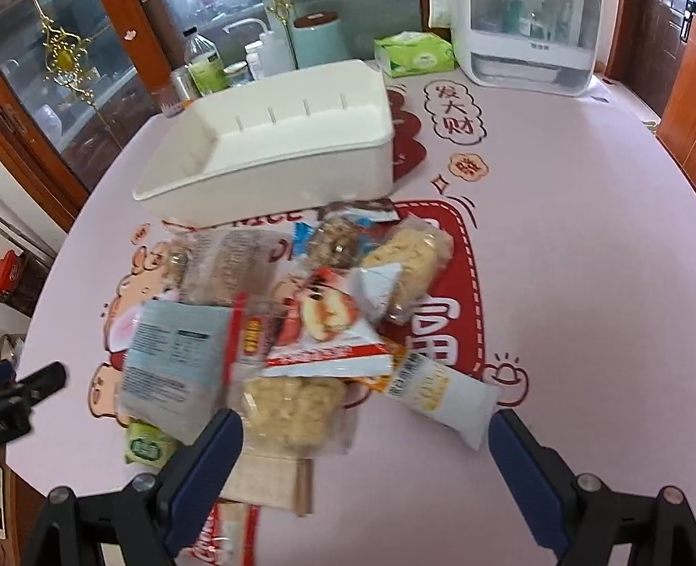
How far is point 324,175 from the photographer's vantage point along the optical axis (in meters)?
0.33

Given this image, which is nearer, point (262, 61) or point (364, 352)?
point (364, 352)

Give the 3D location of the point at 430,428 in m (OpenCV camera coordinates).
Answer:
(0.064, 0.111, 0.238)

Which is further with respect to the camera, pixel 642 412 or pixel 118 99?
pixel 118 99

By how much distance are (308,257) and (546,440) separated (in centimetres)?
25.7

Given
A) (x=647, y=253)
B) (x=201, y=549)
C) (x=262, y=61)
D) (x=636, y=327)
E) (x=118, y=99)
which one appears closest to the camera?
(x=201, y=549)

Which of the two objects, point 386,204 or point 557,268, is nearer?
point 557,268

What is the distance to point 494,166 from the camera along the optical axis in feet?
1.24

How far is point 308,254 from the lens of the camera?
30.1cm

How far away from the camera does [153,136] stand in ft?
2.11

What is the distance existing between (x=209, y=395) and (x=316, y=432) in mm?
94

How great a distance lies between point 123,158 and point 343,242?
67.2 cm

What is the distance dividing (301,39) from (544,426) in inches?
27.71

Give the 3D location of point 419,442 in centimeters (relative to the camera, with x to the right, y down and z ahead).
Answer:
(5.4, 12.1, 23.3)

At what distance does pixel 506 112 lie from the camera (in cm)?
44.4

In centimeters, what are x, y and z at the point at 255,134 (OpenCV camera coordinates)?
(-15.4, -24.8, 50.8)

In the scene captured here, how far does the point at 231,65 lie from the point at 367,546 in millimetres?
848

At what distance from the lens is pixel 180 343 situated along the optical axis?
27.6 cm

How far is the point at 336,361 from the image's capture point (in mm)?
214

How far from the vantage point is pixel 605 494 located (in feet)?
0.17

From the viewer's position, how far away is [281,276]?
34.0cm

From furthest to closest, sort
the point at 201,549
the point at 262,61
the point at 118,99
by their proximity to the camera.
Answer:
the point at 118,99, the point at 262,61, the point at 201,549

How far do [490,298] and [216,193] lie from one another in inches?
12.01
